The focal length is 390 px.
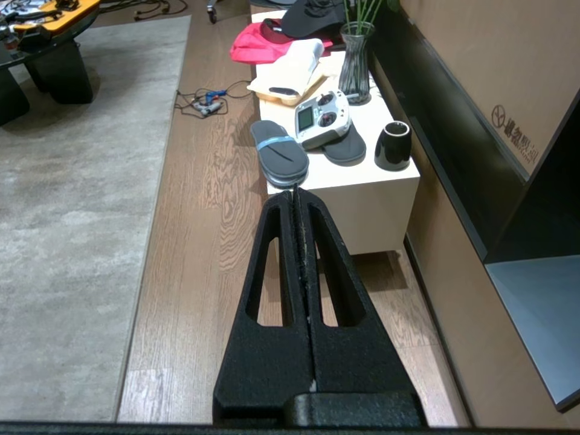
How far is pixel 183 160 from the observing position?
1.697 meters

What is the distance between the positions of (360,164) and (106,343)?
91.0 cm

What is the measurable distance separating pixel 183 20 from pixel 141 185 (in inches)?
66.82

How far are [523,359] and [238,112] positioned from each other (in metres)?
1.569

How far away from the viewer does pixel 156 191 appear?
61.76 inches

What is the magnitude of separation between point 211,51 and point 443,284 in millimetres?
1992

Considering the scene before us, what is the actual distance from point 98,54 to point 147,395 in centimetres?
227.2

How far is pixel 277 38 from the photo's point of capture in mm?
1500

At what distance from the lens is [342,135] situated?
1040 mm

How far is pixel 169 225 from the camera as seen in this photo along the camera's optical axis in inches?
57.02

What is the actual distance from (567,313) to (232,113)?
5.172 feet

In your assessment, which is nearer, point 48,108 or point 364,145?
point 364,145

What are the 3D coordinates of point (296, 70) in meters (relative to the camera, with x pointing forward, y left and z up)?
(1.247, -0.015, 0.472)

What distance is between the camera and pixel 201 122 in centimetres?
188.1

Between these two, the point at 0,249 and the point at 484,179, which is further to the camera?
the point at 0,249

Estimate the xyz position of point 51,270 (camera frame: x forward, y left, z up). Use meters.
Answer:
(1.320, 0.858, -0.188)

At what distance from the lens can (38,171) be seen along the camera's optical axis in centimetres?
168.8

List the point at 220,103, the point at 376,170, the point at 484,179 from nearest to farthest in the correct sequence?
the point at 484,179, the point at 376,170, the point at 220,103

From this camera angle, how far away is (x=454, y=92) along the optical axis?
3.002ft

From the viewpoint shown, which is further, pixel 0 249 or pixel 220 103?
pixel 220 103

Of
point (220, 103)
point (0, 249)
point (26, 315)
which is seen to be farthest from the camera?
point (220, 103)

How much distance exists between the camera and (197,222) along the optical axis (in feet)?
4.764

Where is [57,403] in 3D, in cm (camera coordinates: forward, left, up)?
(101.9, 64.5, -51.7)
